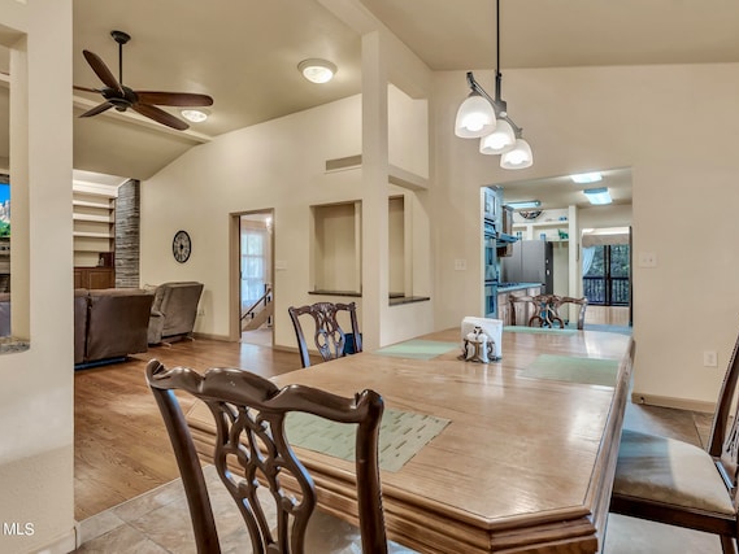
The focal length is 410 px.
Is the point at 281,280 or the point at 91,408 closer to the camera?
the point at 91,408

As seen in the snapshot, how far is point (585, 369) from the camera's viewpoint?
1554 millimetres

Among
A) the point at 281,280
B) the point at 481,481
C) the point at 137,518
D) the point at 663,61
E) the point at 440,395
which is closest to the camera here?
the point at 481,481

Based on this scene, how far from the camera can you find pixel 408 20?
117 inches

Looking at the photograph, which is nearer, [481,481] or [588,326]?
[481,481]

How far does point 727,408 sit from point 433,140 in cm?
315

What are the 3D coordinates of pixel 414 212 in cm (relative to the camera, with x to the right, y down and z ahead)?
(46, -65, 410)

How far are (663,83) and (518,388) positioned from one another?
10.1 feet

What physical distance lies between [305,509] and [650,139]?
12.0 feet

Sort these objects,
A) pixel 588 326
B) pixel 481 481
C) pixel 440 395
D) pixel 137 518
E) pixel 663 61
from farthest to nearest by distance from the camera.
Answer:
1. pixel 588 326
2. pixel 663 61
3. pixel 137 518
4. pixel 440 395
5. pixel 481 481

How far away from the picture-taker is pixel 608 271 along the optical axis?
1053cm

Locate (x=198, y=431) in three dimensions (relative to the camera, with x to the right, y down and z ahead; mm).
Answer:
(-428, 387, 1040)

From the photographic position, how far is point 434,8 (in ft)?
8.99

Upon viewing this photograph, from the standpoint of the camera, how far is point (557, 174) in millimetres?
3432

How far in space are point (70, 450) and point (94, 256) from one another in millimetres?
7863

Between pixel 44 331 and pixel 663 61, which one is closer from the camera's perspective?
pixel 44 331

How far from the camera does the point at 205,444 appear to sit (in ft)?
3.37

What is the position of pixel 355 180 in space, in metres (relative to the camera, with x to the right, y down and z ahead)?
(-0.16, -1.14, 4.87)

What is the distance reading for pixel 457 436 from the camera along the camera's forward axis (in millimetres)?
949

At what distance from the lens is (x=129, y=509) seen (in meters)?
1.97

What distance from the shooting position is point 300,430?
1006 mm

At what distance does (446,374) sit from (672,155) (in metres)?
2.83

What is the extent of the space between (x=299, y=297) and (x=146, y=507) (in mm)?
3537
